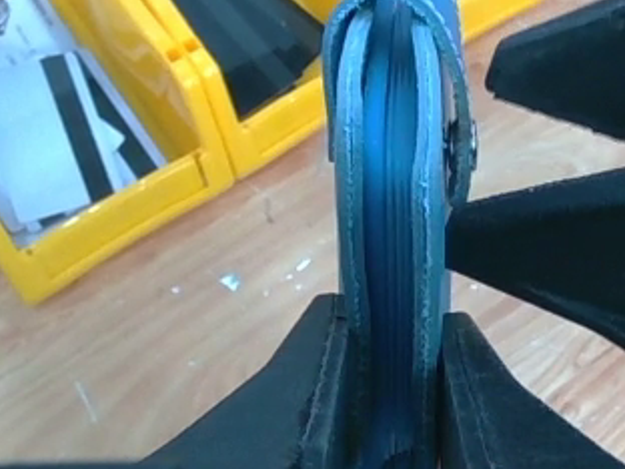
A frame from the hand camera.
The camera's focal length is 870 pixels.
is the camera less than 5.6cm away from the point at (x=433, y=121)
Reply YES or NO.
NO
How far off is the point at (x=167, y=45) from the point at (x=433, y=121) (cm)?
Around 32.0cm, point to point.
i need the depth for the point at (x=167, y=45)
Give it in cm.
Somewhere near 42.1cm.
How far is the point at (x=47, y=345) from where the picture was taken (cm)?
Depth: 44.7cm.
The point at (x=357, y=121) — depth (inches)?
Its depth is about 4.8in.
